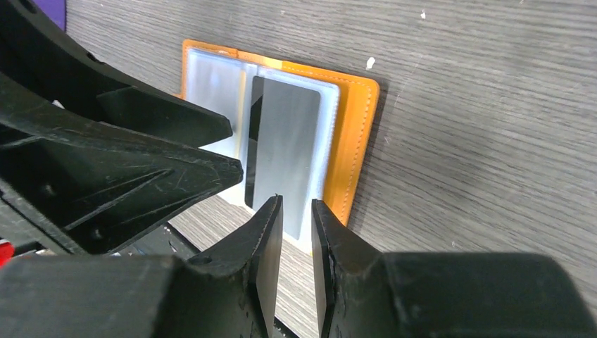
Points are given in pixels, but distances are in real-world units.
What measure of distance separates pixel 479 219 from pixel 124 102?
18.6 centimetres

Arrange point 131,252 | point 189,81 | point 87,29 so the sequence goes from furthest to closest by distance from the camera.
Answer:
point 131,252 > point 87,29 > point 189,81

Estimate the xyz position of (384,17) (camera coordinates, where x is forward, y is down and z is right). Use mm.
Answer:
(137, -69, 38)

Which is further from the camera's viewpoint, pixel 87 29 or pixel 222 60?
pixel 87 29

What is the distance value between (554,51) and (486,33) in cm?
2.3

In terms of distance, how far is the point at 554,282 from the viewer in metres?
0.03

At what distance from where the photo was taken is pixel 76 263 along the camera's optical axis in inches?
1.31

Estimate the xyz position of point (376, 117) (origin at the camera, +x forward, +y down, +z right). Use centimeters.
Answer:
(14.9, -2.6, 3.8)

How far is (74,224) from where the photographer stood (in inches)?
5.07

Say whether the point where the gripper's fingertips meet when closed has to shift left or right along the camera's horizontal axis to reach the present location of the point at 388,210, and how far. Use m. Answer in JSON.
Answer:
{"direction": "right", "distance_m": 0.048}

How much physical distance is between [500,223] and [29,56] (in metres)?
0.22

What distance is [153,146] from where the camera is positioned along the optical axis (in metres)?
0.13

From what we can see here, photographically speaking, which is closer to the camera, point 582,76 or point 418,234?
point 582,76

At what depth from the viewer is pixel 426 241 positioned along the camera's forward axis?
0.482ft

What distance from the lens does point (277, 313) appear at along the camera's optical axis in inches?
8.99

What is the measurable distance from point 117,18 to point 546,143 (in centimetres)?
33.7

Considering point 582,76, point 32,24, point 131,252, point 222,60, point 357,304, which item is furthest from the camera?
point 131,252

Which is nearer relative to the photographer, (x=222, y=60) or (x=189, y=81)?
(x=222, y=60)

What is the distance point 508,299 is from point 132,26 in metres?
0.32

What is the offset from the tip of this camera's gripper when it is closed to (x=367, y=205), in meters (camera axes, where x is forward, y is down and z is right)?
(0.013, 0.002, 0.039)

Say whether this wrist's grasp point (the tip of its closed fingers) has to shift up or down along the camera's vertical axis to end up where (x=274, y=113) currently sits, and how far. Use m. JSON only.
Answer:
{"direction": "up", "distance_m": 0.049}

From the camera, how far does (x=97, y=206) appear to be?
0.13 meters

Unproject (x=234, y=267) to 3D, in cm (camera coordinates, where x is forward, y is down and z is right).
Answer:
(6.6, 2.1, -1.4)

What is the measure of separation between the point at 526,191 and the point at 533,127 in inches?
1.00

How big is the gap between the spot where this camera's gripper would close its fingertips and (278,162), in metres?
0.04

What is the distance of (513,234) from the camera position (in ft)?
0.41

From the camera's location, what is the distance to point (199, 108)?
0.592 feet
